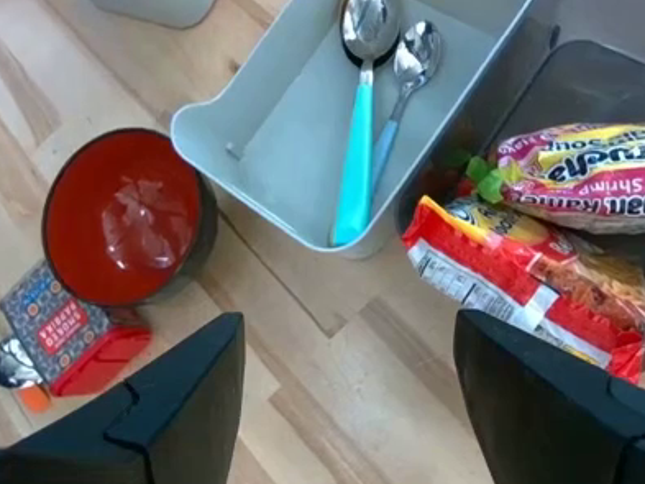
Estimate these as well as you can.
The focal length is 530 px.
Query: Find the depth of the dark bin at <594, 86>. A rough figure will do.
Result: 0.34 metres
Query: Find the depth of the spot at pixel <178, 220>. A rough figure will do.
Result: 0.35 metres
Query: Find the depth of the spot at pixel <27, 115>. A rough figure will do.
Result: 0.45 metres
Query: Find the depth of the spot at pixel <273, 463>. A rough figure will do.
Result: 0.34 metres
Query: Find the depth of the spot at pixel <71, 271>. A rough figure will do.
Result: 0.34 metres
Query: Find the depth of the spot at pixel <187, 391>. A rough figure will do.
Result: 0.07 metres
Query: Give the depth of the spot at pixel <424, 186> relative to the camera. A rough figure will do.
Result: 0.31 metres
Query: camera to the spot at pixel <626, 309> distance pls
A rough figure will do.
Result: 0.20 metres
